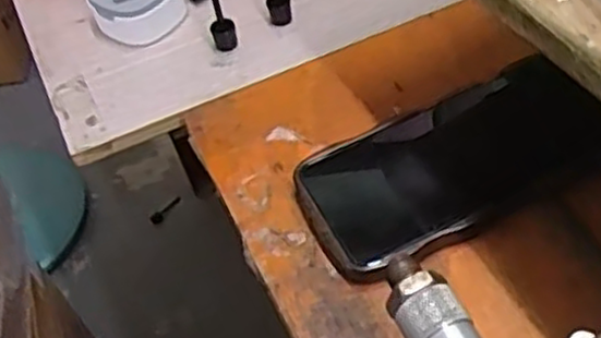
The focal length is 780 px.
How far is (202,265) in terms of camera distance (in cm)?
126.9

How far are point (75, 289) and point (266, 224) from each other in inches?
37.94

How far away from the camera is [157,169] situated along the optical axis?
141.5 cm

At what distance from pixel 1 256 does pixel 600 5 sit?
2.098 ft

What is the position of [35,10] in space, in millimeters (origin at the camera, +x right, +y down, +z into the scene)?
(-178, -108, 548)

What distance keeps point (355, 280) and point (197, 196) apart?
973 millimetres

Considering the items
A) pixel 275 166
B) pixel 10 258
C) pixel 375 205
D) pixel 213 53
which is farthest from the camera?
pixel 10 258

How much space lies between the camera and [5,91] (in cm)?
163.8

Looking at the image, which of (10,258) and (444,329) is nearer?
(444,329)

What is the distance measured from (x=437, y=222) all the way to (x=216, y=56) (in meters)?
0.196

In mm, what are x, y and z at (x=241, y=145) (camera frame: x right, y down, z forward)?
(-31, -13, 434)

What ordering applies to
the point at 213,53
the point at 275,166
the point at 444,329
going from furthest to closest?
the point at 213,53
the point at 275,166
the point at 444,329

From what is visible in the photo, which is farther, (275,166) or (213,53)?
(213,53)

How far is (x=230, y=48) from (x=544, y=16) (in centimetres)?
25.8

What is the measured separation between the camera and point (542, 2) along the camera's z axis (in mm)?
270

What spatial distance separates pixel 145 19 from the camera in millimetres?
495

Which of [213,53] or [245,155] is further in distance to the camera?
[213,53]

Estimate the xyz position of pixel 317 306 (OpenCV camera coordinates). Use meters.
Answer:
(0.009, 0.064, 0.363)

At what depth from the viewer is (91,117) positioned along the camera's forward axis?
0.464 m

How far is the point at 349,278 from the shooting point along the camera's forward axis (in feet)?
1.200

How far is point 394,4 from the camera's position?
19.62 inches

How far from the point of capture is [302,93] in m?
0.455

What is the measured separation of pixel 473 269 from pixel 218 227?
0.959 meters
